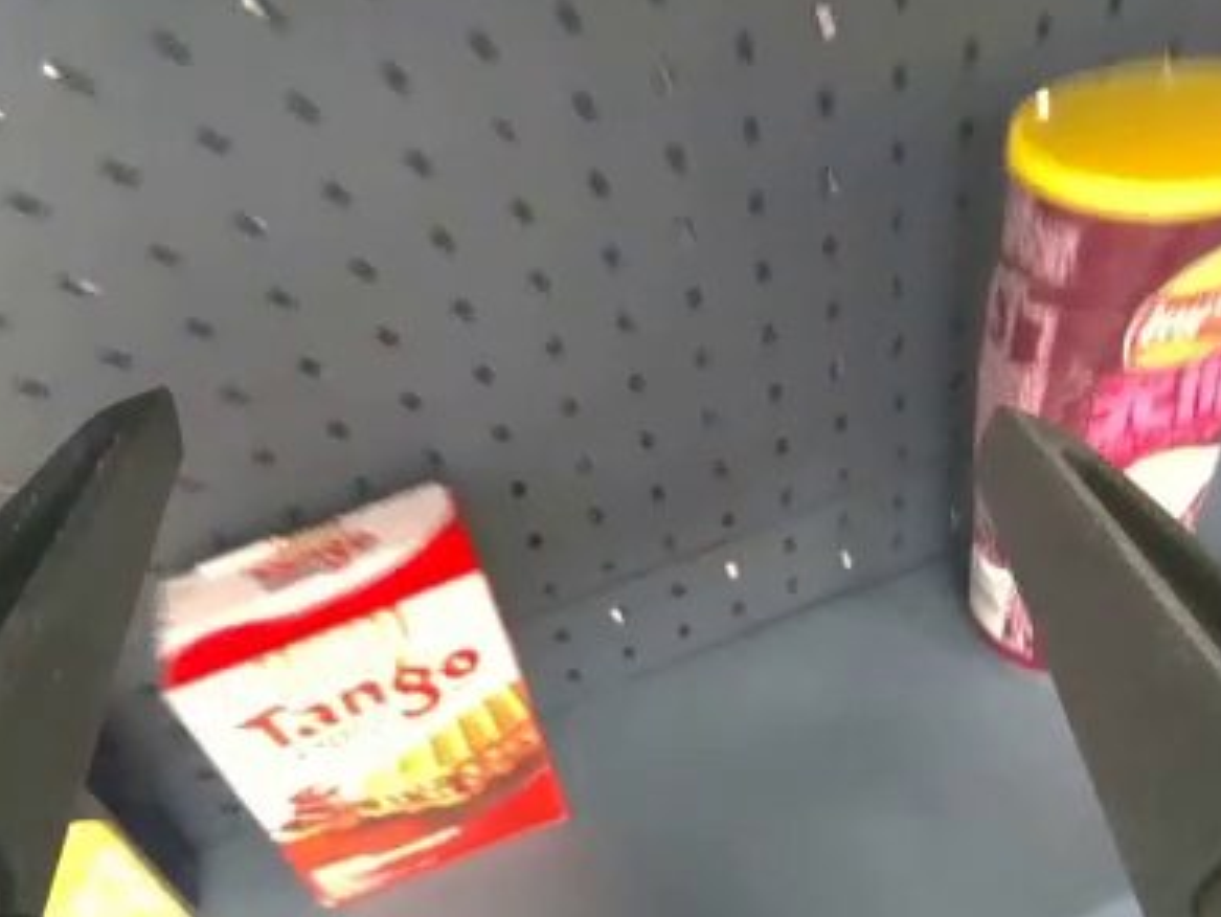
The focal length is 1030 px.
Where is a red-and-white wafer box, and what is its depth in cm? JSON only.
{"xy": [371, 701], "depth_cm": 32.7}
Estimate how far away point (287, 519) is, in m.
0.35
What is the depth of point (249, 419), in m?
0.32
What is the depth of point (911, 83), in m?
0.32
